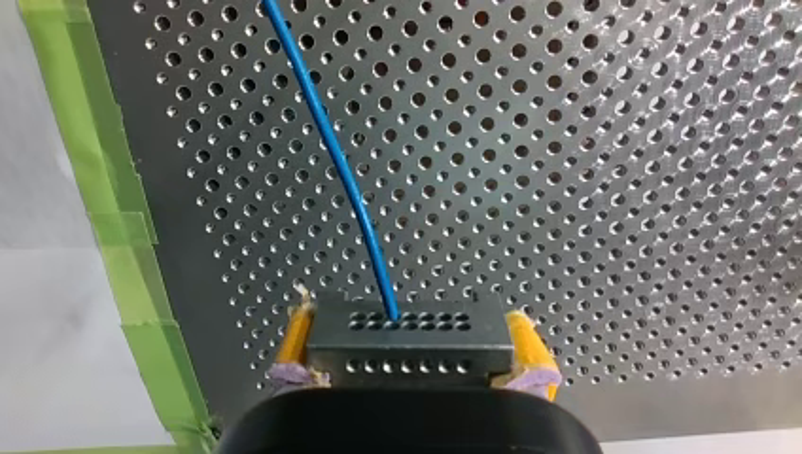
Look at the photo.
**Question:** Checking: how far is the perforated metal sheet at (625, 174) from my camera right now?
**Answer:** 361 mm

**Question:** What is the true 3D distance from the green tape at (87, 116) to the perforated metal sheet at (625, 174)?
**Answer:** 337 mm

